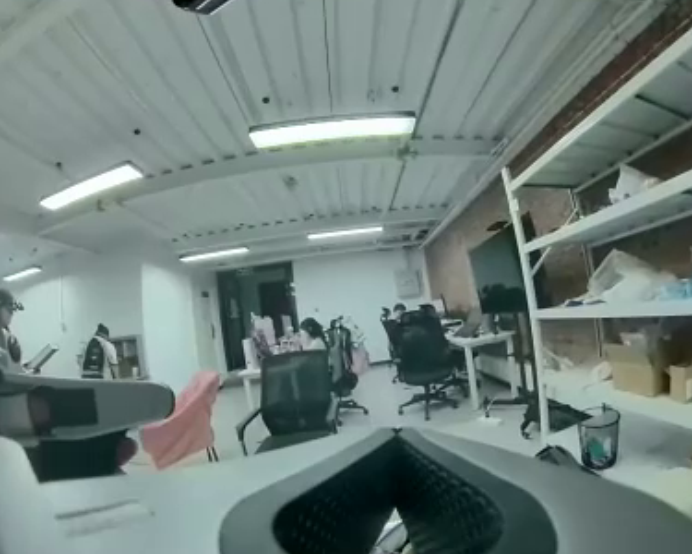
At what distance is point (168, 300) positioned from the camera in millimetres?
4230

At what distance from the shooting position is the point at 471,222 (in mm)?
3282

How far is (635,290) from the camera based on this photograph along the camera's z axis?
78.0 centimetres

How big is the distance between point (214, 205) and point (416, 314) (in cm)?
289.1

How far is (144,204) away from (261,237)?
1724 mm

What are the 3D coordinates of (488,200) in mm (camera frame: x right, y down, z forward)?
(1565, -887, 2803)

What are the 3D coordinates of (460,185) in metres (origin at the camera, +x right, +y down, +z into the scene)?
(1.546, -1.293, 3.541)

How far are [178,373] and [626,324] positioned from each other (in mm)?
5375

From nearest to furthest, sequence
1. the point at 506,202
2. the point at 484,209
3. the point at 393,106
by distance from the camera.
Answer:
the point at 393,106 → the point at 506,202 → the point at 484,209

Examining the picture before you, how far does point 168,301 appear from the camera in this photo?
4222 millimetres

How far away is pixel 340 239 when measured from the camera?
187.32 inches

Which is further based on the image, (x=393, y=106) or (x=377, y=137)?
(x=377, y=137)

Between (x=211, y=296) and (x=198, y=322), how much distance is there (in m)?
0.569

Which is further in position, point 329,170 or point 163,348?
point 163,348

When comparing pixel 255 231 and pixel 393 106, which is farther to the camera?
pixel 255 231

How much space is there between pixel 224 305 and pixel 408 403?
376.4cm

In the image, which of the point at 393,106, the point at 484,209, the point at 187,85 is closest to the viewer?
the point at 187,85

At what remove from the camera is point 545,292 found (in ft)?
4.786

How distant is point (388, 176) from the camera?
329.5cm

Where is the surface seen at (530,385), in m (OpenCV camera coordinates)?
(1.692, 1.013, 2.110)

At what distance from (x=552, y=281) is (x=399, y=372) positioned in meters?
1.745

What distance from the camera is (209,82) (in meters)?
1.662

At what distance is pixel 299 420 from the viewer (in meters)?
1.658
